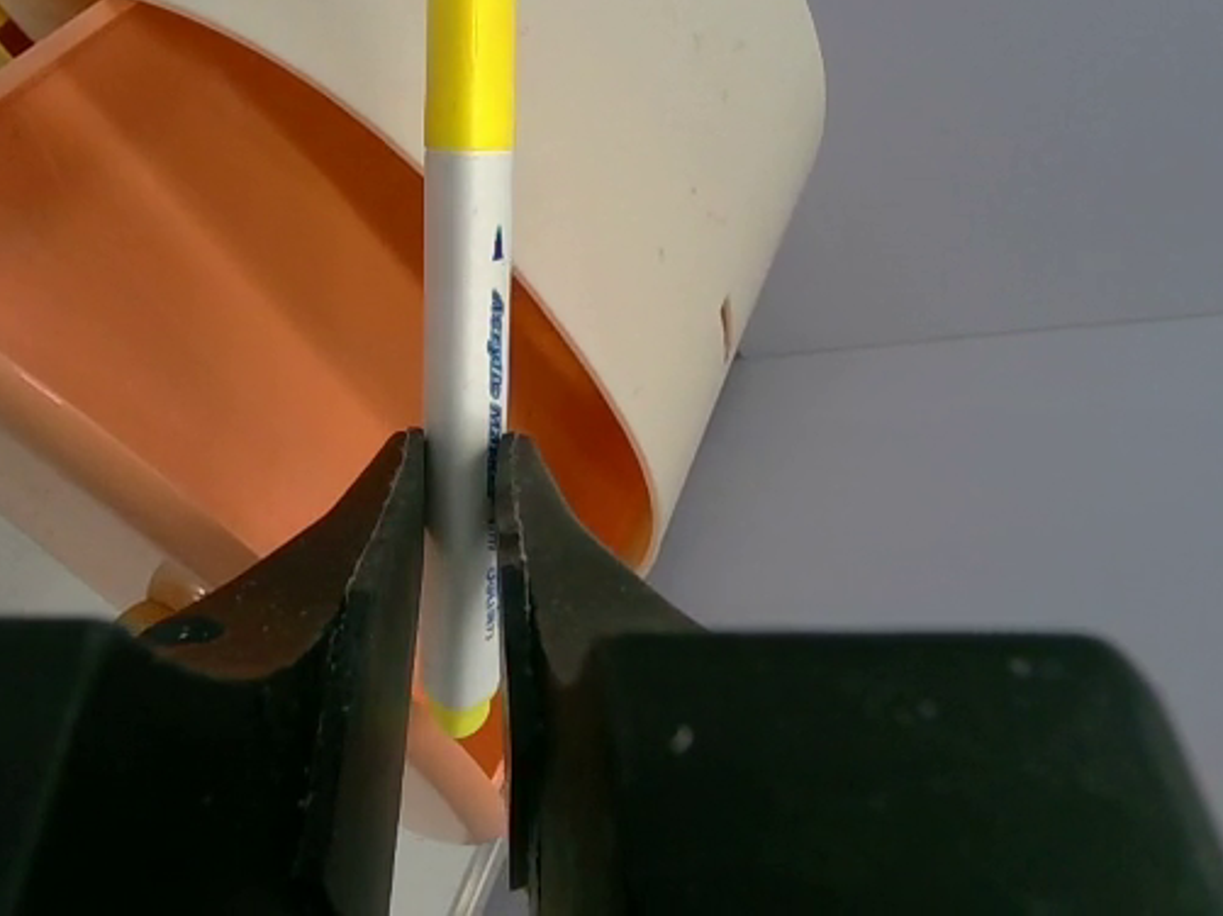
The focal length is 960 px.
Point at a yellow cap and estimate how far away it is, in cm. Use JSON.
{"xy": [471, 40], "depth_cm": 12.7}
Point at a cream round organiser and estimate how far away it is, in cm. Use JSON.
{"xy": [624, 18], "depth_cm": 22.3}
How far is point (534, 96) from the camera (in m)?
0.200
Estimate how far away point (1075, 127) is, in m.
0.457
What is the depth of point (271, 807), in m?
0.057
